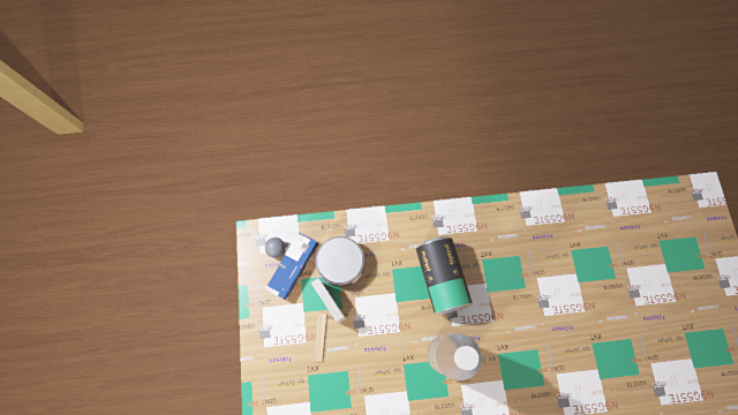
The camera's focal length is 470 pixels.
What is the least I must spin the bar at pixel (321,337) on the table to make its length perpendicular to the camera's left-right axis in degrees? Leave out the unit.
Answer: 4
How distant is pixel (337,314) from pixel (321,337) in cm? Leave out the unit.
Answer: 7.1
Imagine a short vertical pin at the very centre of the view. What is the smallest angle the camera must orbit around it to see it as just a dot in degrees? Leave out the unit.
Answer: 16
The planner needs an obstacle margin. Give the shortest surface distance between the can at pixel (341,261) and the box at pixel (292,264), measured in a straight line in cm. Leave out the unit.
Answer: 1.0
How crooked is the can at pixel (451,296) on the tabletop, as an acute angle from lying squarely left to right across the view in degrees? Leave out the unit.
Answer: 76
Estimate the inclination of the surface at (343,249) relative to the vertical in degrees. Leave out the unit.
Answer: 90
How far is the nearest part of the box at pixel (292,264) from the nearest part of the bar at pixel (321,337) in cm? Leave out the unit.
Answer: 6.0
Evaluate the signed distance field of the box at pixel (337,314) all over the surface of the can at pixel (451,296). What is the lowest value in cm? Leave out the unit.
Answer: 14.6
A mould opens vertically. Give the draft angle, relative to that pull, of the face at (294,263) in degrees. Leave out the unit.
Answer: 89
